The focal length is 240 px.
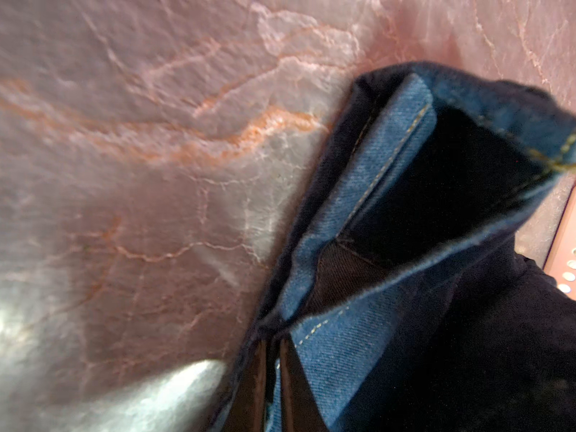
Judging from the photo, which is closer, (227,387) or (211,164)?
(211,164)

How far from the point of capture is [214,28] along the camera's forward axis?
6.5 centimetres

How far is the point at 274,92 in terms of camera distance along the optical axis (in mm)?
78

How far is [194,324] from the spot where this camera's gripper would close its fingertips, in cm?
3.3

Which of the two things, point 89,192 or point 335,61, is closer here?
point 89,192

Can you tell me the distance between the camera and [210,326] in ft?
0.284

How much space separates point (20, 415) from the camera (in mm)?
61

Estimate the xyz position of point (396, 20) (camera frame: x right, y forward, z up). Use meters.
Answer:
(0.043, 0.099, 0.073)

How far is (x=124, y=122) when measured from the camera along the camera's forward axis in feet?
0.193

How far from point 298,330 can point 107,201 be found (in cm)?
7.7

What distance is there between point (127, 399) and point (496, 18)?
0.235 m

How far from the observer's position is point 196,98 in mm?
66

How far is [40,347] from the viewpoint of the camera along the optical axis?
0.197 ft

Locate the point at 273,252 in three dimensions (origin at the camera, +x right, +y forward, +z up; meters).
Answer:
(-0.006, 0.094, -0.013)

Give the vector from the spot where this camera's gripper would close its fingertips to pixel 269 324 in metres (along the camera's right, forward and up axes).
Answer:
(-0.002, -0.002, 0.010)

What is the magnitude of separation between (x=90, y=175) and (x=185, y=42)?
4.0cm

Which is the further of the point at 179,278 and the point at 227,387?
the point at 227,387

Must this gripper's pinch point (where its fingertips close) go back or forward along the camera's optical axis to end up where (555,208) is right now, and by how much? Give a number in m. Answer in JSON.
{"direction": "forward", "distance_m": 0.202}

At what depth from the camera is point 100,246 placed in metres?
0.062

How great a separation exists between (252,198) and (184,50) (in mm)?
44

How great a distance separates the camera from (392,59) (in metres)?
0.102

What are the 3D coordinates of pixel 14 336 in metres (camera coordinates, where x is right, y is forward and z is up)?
(-0.068, 0.057, -0.028)

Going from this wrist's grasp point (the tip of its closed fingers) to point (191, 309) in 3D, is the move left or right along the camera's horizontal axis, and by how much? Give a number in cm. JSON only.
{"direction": "left", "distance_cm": 2.7}

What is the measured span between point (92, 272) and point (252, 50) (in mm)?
74

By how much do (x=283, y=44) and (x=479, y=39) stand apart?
0.403 ft
